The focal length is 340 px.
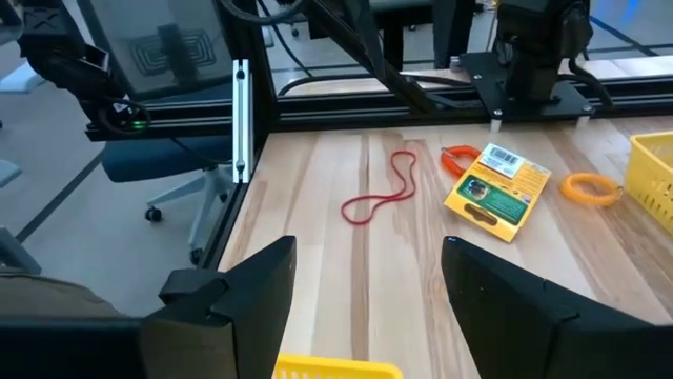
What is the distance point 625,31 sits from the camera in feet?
9.19

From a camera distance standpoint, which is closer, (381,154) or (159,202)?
(381,154)

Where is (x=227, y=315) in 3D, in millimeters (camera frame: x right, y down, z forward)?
(-19, 22, 59)

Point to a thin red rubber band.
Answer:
(391,198)

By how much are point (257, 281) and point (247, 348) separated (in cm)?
1.3

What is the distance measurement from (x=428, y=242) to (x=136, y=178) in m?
1.07

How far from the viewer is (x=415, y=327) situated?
10.29 inches

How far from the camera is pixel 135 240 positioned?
1509mm

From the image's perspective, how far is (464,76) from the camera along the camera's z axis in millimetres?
546

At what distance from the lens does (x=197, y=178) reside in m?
1.56

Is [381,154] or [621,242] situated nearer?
[621,242]

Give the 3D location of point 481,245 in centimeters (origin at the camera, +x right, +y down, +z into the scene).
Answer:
(13.2, 5.0, 31.2)

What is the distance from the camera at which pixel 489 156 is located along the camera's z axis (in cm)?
37.5

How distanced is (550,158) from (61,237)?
1947 mm

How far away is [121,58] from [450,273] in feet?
5.05

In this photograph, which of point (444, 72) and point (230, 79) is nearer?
point (444, 72)

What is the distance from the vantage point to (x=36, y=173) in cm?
199.3

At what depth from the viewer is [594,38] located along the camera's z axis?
2791 millimetres
